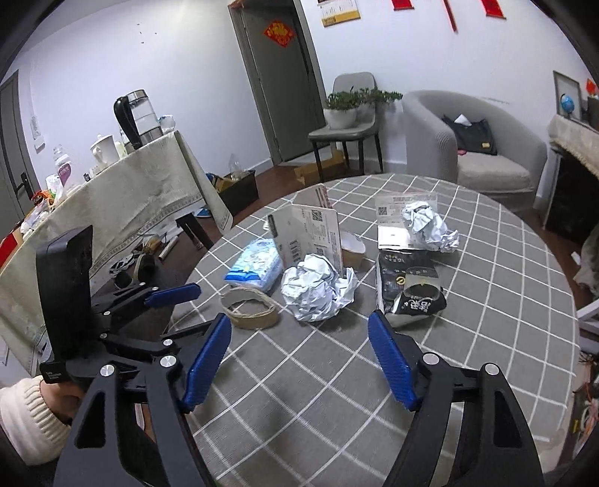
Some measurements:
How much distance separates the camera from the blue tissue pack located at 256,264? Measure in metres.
0.240
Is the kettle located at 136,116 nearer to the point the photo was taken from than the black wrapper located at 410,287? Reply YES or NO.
NO.
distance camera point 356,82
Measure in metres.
1.260
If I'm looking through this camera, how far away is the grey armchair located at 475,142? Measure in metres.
0.858
